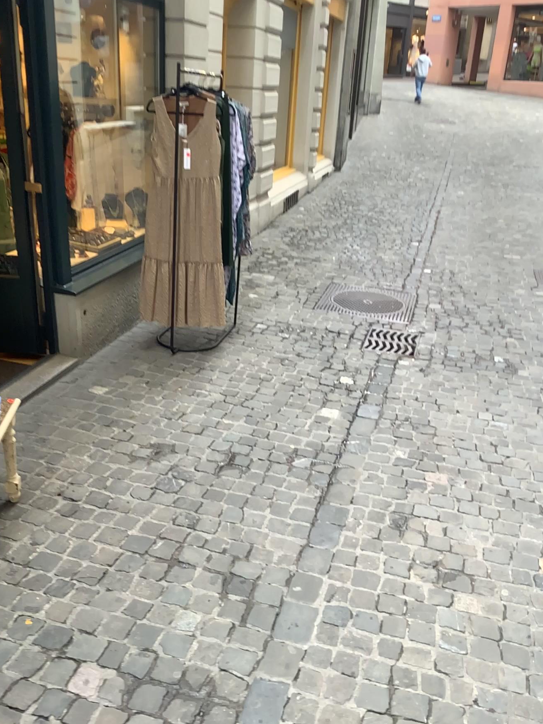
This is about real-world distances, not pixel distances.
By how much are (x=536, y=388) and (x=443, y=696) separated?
2.77 metres

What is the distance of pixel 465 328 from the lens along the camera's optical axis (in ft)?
16.0

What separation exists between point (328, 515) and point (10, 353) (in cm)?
232

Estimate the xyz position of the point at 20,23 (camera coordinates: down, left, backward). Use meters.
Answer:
(-1.73, 1.29, -3.39)

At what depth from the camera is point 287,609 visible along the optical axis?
2255 millimetres

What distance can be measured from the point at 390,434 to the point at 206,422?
0.98 meters

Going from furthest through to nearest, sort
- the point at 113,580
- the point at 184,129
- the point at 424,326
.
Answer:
the point at 424,326
the point at 184,129
the point at 113,580

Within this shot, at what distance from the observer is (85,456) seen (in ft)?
10.1

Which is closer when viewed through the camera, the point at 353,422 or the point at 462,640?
the point at 462,640

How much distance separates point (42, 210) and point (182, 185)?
829 millimetres

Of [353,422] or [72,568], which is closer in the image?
[72,568]

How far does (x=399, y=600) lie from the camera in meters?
2.32

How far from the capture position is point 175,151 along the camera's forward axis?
3924 millimetres

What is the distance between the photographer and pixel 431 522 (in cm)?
279

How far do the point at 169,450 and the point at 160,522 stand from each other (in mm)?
576

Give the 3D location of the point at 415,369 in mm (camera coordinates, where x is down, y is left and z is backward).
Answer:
(49, -941, -4308)

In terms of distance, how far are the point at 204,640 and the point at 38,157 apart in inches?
108

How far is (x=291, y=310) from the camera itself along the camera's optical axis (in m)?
4.94

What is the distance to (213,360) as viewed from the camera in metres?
4.23

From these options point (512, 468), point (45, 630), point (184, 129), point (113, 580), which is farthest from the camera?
point (184, 129)

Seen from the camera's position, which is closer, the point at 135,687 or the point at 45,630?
the point at 135,687

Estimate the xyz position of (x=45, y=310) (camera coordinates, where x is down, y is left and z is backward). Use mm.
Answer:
(-309, 1352, -3950)

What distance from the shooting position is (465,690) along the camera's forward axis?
6.50 feet
